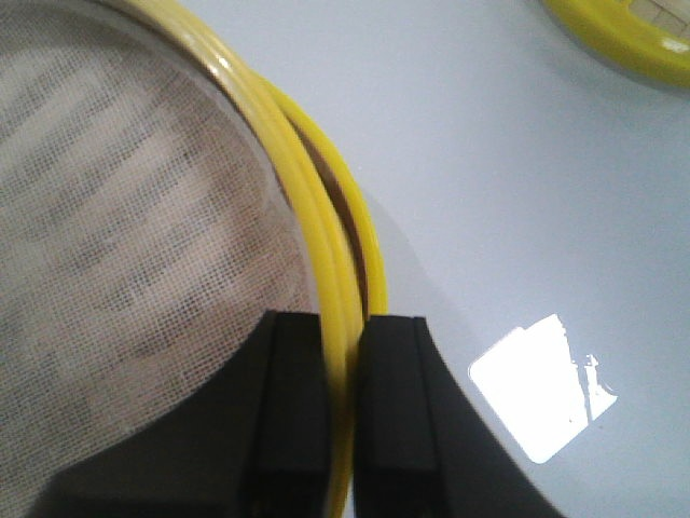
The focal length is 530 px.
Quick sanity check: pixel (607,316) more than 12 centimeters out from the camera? yep
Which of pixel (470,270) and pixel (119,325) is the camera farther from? pixel (470,270)
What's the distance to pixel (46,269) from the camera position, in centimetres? 15.7 centimeters
